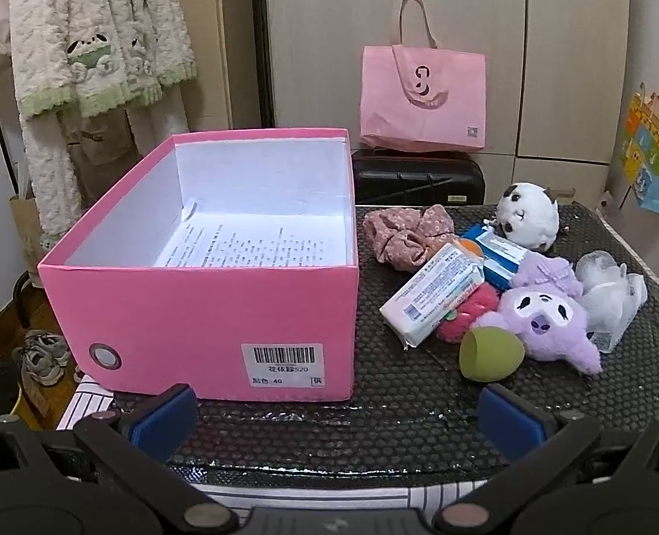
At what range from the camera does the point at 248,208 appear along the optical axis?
0.521 metres

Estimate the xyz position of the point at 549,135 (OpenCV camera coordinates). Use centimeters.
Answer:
(64.9, -39.9, 114.8)

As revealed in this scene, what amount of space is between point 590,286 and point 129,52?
3.622 feet

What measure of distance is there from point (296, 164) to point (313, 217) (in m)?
0.067

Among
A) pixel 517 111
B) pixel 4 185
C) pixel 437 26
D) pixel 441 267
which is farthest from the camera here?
pixel 4 185

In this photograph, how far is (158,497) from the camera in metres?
0.062

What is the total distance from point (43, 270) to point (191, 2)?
118.4cm

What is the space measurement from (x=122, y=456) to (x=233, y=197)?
18.06 inches

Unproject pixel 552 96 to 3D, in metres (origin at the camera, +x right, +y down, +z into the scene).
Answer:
(0.638, -0.499, 1.086)

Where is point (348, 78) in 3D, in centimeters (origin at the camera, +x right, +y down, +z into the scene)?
(4.9, -51.1, 110.9)

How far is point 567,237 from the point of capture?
0.479 meters

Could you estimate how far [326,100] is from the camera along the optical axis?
1146mm

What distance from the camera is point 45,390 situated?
1115mm

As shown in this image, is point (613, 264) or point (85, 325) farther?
point (613, 264)

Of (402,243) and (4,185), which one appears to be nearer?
(402,243)

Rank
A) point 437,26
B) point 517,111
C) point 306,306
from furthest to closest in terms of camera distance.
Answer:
point 517,111, point 437,26, point 306,306

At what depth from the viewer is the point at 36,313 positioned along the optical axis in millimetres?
1416

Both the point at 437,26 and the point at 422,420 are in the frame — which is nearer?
the point at 422,420

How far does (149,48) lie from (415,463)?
118.2 centimetres

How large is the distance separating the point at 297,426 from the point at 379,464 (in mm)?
60

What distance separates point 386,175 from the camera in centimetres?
103.5

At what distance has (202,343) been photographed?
263 millimetres

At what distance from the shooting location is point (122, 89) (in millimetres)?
916
